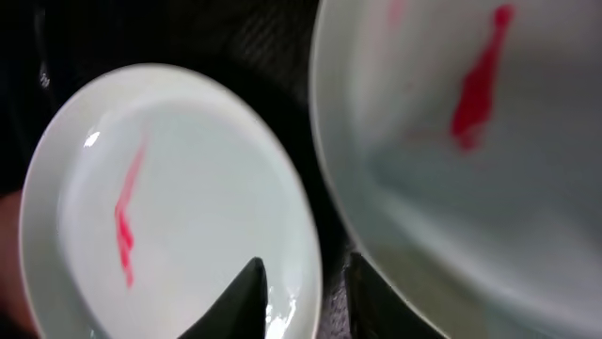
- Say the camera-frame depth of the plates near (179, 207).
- 15.8 centimeters
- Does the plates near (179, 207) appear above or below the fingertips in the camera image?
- above
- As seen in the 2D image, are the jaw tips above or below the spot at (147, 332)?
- above
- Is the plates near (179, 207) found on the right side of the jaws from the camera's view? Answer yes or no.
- no
